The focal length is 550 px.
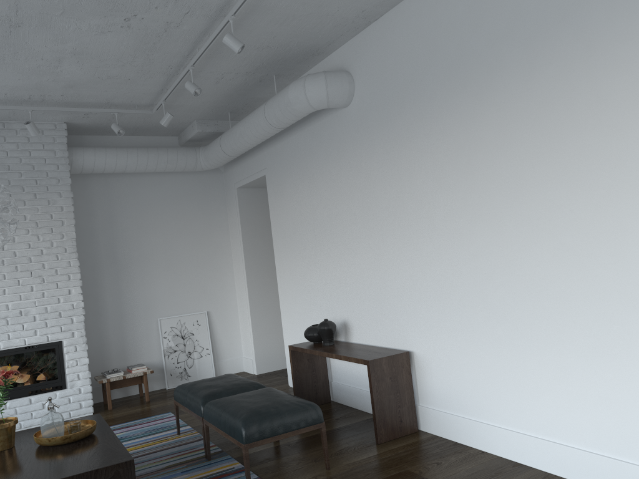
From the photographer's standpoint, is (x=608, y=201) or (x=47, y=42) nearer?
(x=608, y=201)

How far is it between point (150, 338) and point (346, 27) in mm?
4522

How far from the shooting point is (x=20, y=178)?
5862 mm

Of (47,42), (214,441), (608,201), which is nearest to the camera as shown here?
(608,201)

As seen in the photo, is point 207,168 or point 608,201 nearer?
point 608,201

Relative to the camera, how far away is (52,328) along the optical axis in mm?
5880

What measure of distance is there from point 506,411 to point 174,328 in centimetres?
466

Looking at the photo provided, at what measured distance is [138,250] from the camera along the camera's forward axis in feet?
22.8

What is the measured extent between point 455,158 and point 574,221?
0.98 meters

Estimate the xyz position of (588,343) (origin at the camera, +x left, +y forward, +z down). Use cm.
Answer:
(-145, 298, 56)

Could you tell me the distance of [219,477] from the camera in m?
3.75

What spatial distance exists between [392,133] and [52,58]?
2760mm

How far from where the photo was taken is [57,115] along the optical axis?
5866mm

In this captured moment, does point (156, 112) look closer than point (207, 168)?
Yes

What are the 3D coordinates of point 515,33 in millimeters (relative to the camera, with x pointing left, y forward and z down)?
(-1143, 3233, -1205)

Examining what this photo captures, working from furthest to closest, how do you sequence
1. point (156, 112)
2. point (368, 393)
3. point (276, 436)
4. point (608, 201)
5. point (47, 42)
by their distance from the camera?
1. point (156, 112)
2. point (368, 393)
3. point (47, 42)
4. point (276, 436)
5. point (608, 201)

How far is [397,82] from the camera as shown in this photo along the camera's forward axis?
4205mm

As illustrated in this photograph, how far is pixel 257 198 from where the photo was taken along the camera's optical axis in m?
7.38

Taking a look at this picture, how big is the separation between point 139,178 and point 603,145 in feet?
18.5

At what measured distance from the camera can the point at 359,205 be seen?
15.7 ft

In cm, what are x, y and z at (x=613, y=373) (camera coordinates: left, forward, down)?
(-153, 288, 70)

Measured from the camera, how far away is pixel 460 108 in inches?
144

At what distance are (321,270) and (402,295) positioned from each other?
1262mm
